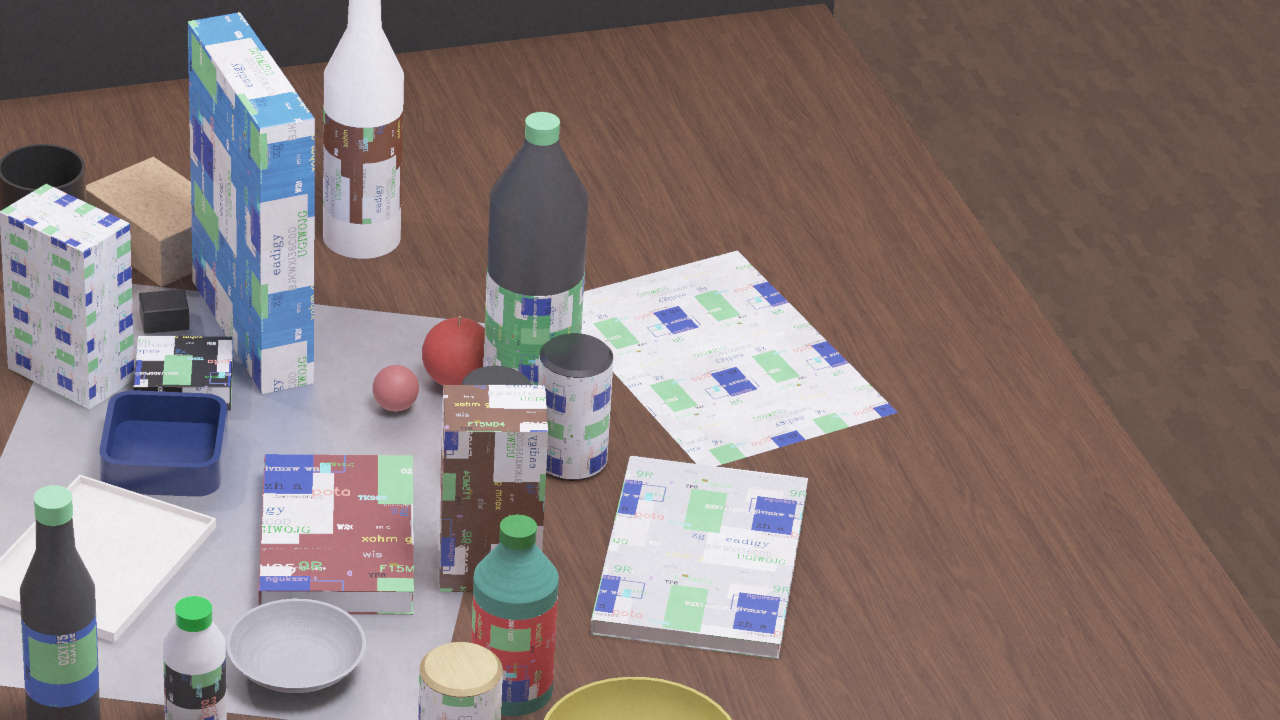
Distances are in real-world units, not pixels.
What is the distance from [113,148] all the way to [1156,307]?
1539 millimetres

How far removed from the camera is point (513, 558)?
302.3cm

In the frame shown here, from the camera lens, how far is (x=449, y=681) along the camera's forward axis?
293.9 cm

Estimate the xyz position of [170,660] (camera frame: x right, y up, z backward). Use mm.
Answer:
(-378, -242, -3005)

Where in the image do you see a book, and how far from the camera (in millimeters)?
(338,531), 3241 millimeters

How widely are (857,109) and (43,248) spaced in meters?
0.966

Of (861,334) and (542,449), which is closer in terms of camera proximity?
(542,449)

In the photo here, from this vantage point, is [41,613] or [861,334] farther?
[861,334]

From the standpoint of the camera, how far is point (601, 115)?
3.874m

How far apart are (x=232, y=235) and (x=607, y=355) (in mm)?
379

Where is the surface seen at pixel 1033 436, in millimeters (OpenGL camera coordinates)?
(364, -71, -3454)

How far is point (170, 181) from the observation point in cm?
362.7

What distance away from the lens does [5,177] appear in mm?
3564

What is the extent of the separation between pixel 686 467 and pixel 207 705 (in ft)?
1.790

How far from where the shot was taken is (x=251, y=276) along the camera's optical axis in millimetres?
3393

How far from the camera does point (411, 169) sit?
12.367 ft

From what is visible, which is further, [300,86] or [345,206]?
[300,86]

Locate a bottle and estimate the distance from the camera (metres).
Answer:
[518, 615], 3.032 metres

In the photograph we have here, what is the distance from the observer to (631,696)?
3.061 m
